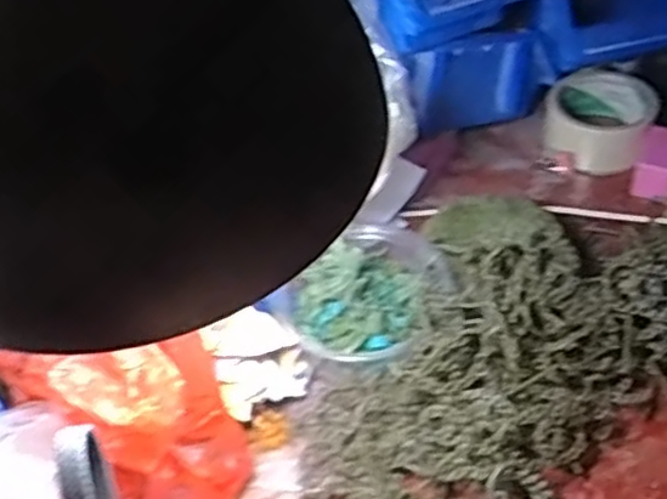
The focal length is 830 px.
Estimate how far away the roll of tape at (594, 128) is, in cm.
73.4
